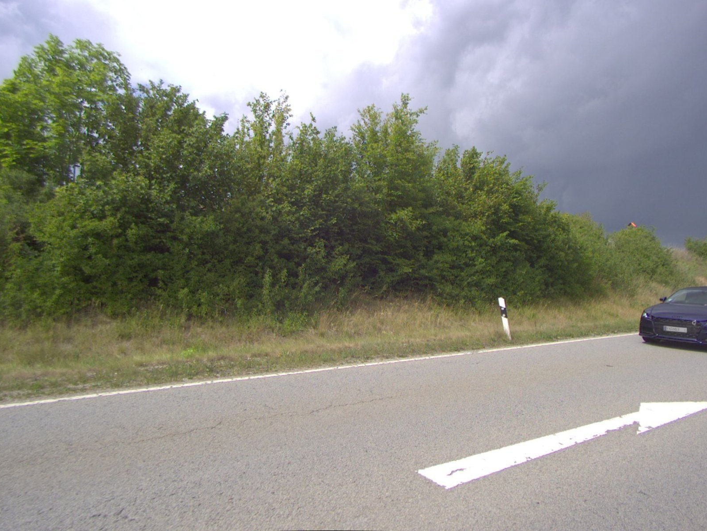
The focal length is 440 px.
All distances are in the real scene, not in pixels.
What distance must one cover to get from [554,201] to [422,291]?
9.11 m

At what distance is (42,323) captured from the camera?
7.95 meters

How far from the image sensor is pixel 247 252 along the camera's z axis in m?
11.1

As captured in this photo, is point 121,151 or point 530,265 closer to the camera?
point 121,151

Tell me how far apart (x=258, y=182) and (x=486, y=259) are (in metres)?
8.81

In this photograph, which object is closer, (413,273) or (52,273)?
(52,273)

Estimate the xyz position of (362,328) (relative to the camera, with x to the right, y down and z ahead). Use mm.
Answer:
(215, 1593, 11432)

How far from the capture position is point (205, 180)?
10.5 meters

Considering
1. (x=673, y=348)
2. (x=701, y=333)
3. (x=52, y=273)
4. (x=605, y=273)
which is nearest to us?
(x=52, y=273)

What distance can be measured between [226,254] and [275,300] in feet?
5.64

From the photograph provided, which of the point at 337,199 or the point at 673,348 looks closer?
the point at 673,348

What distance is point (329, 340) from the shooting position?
9.56 meters

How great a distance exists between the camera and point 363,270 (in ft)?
46.9

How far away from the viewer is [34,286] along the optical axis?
818 centimetres

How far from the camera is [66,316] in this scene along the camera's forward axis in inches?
335

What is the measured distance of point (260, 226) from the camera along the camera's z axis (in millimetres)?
11430

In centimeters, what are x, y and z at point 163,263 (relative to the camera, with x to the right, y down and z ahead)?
(-442, -5, 992)

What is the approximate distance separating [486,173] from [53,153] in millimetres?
13937

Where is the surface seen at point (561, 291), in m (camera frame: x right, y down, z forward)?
(9.32, 1.13, 19.97)

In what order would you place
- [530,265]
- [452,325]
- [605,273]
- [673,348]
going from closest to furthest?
1. [673,348]
2. [452,325]
3. [530,265]
4. [605,273]

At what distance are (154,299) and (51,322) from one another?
2.09 metres

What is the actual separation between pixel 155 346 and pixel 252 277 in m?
3.24

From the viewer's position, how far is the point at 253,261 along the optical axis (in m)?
11.4
